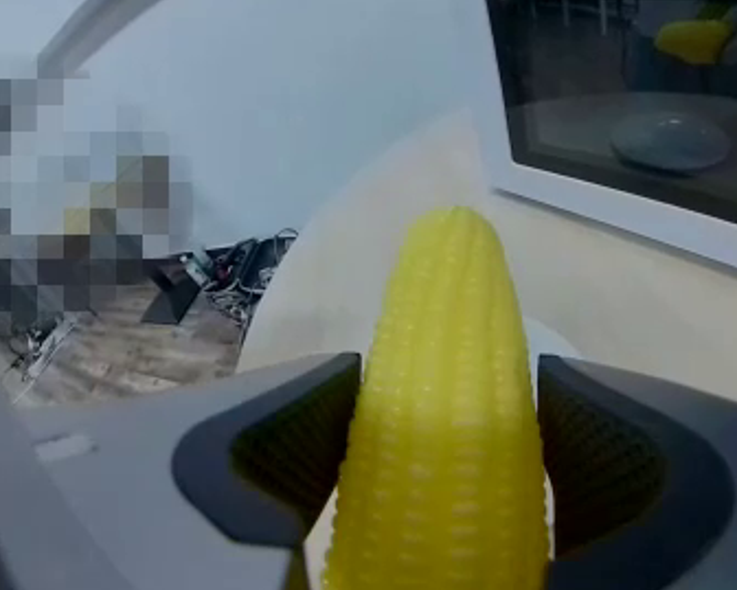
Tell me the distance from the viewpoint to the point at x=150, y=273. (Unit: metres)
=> approx. 1.880 m
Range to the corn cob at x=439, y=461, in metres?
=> approx. 0.074 m
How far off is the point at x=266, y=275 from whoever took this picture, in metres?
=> approx. 1.580 m
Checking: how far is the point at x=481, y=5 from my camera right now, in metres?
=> approx. 0.180 m
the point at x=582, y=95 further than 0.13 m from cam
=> yes
